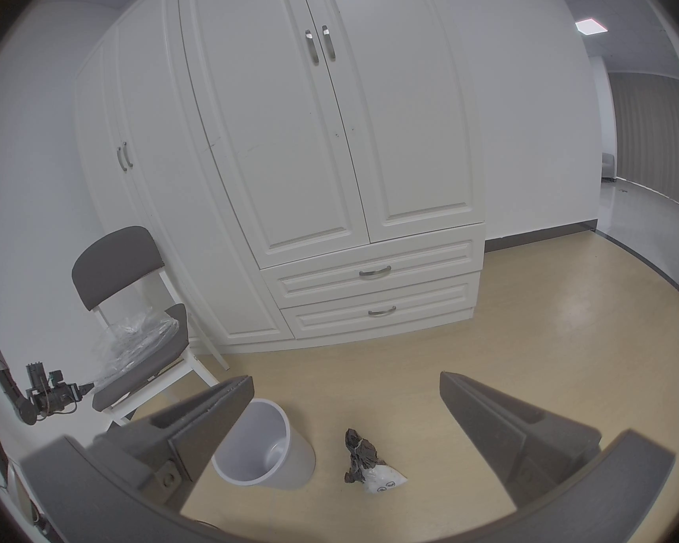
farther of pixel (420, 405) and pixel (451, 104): Pixel (420, 405).
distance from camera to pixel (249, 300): 786mm.
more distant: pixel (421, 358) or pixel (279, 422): Pixel (421, 358).
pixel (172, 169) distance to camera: 532mm.
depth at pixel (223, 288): 761mm.
